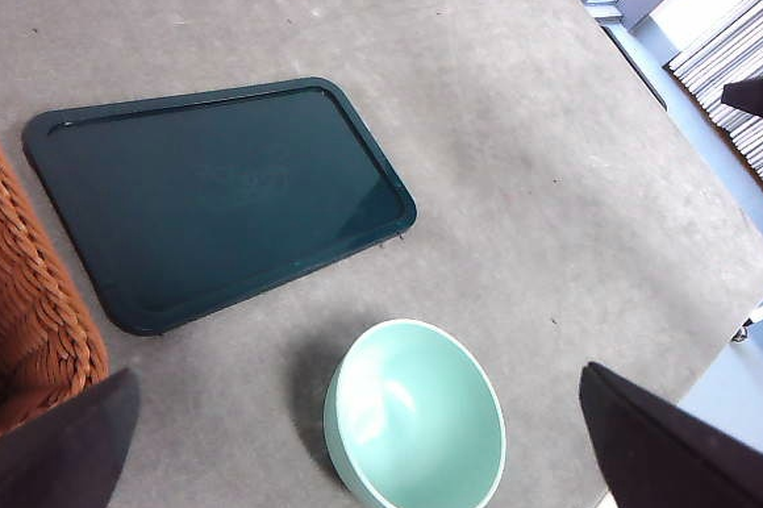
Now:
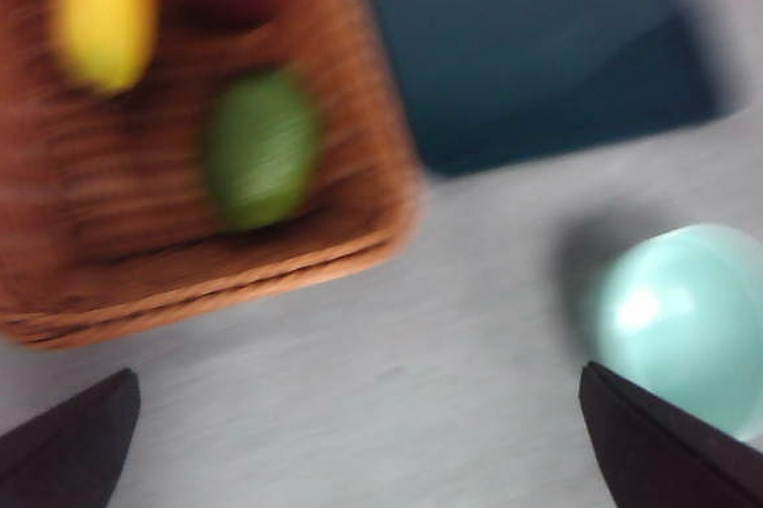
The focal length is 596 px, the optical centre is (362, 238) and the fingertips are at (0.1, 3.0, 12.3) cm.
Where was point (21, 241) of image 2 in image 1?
out of view
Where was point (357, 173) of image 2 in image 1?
[37, 349]
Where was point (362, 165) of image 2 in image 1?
[40, 338]
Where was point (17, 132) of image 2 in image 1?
out of view
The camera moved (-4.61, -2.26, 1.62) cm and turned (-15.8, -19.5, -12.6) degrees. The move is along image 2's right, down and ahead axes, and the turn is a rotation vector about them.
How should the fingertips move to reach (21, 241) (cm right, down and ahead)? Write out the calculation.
Match in image 1: out of view, so can't triangulate
Estimated depth ≈ 25.9 cm
Right of the camera = (x − centre x) × depth ÷ focal length = (21 − 362) × 25.9 ÷ 596 = -14.8 cm
Down from the camera = (y − centre y) × depth ÷ focal length = (241 − 238) × 25.9 ÷ 596 = 0.1 cm
From the fingertips = (right, down, depth) − fingertips = (-14.8, 0.1, 25.9) − (0.1, 3.0, 12.3) = (-14.9, -2.9, 13.6) cm
Between the fingers? no
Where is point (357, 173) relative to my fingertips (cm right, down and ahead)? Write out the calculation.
Match in image 1: (37, 349)
Lens distortion: small
Corrected for the turn = (37, 349) rotated by (15.8, 19.5, 12.6) degrees = (269, 135)
Shift in x = 269 − 357 = -88 px
Pixels from centre = 269 − 362 = -93 px
Depth = (focal length × move right − pixels from centre × move ahead) ÷ shift = (596 × (-4.61) − (-93) × 1.62) ÷ (-88) = (-2747.56 − (-150.66)) ÷ (-88) = -2596.9 ÷ (-88) = 29.5 cm
Right of the camera = (x − centre x) × depth ÷ focal length = (357 − 362) × 29.5 ÷ 596 = -0.2 cm
Down from the camera = (y − centre y) × depth ÷ focal length = (173 − 238) × 29.5 ÷ 596 = -3.2 cm
From the fingertips = (right, down, depth) − fingertips = (-0.2, -3.2, 29.5) − (0.1, 3.0, 12.3) = (-0.3, -6.2, 17.2) cm
Between the fingers? no
